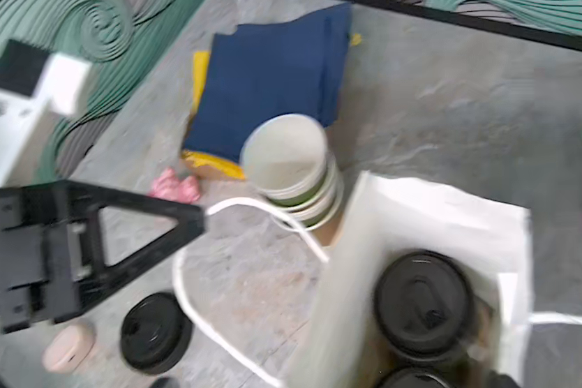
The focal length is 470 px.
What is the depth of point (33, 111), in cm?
26.5
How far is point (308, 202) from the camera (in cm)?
47.9
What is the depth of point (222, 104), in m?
0.69
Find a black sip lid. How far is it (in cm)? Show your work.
Position in the image: (424, 294)
Endpoints: (385, 336), (461, 274)
Apparent span = √((461 - 385)² + (336 - 274)²) = 98 px
Real span ≈ 8.0 cm
Distance from the camera = focal length · real span / apparent span = 470 · 8.0 / 98 = 38.4 cm
